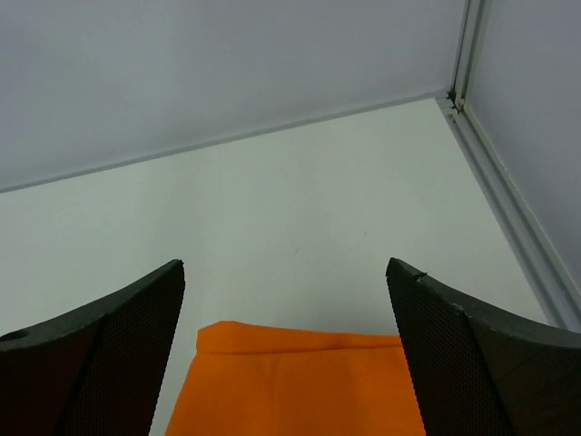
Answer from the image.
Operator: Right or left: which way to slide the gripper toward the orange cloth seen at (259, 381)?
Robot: Should be left.
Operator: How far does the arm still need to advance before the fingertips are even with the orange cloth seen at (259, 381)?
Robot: Around 1.5 cm forward.
